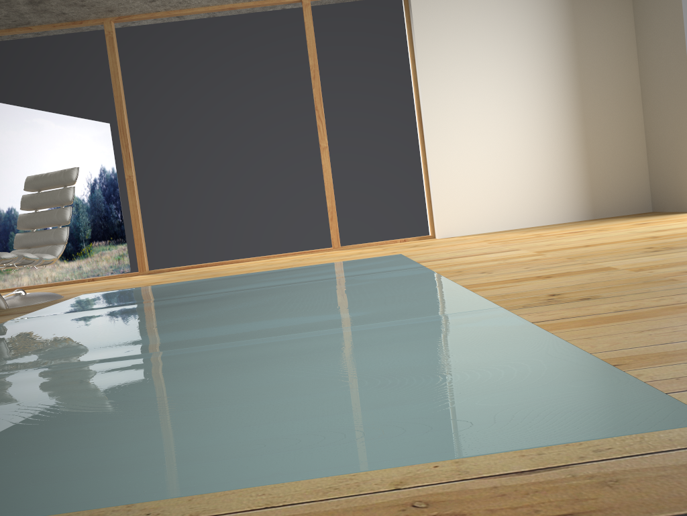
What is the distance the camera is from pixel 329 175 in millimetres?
5753

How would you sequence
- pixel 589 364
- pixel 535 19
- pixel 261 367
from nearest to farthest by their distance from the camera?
1. pixel 589 364
2. pixel 261 367
3. pixel 535 19

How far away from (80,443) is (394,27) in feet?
17.3

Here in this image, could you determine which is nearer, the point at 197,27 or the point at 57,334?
the point at 57,334

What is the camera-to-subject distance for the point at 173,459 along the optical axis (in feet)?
3.42

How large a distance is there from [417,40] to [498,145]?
49.1 inches

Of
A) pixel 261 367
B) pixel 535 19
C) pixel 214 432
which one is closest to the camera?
pixel 214 432

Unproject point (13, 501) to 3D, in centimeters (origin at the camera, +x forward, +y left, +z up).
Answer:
(95, 53, -42)

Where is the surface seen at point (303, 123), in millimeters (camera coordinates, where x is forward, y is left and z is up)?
(5742, 385, 1120)

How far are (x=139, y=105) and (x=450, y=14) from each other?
3072 mm

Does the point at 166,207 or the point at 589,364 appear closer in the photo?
the point at 589,364

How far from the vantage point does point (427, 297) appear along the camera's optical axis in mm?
2422

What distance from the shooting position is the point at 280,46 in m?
5.70

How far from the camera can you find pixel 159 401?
141 cm

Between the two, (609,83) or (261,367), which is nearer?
(261,367)

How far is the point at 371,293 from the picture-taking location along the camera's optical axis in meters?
2.70

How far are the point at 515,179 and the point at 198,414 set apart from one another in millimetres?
4928

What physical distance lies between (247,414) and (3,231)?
5.41m

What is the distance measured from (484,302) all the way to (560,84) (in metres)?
4.20

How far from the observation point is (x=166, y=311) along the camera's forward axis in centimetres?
296

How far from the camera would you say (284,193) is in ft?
18.9

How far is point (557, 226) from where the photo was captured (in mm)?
5373

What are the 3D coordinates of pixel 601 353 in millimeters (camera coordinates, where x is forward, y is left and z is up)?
(1358, -589, -259)
